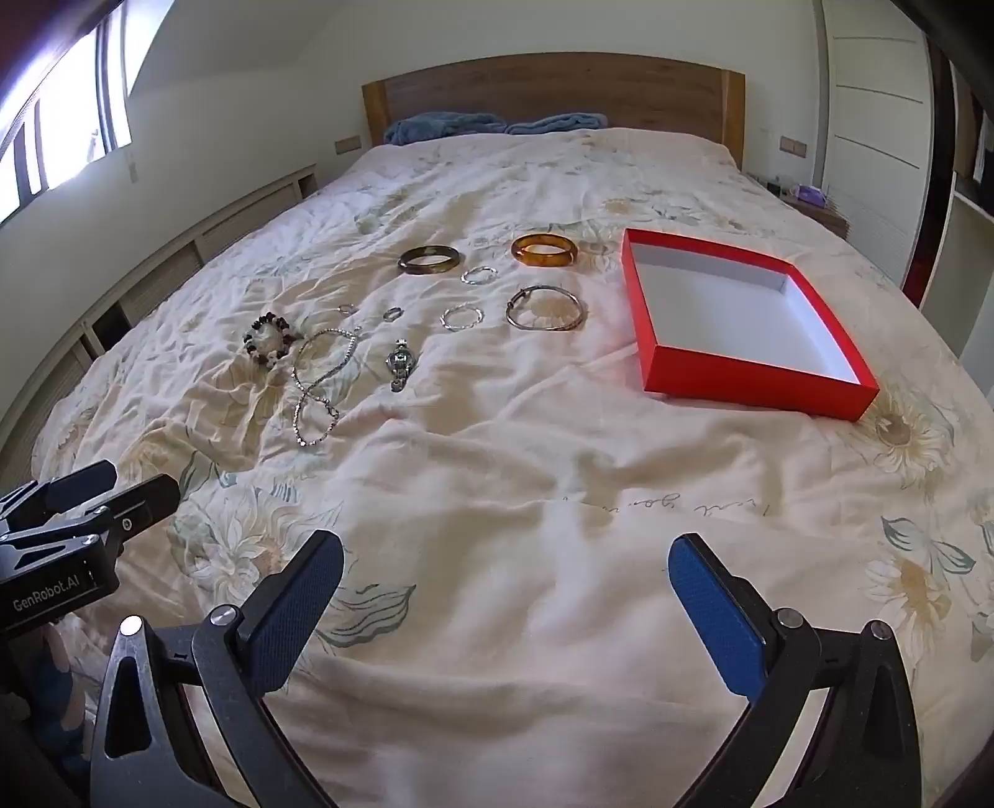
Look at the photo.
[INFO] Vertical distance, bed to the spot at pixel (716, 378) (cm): 2.4
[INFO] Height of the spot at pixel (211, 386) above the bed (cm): 2.5
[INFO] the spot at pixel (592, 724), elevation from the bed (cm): 1.5
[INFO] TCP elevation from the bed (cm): 5.9
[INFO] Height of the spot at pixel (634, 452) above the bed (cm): 0.0
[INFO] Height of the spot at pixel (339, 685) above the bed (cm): 1.6
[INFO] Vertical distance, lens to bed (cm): 17.8
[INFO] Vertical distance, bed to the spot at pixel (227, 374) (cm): 2.3
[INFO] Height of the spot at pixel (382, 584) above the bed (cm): 1.6
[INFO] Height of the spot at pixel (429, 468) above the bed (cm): 0.0
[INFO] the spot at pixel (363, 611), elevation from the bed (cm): 1.7
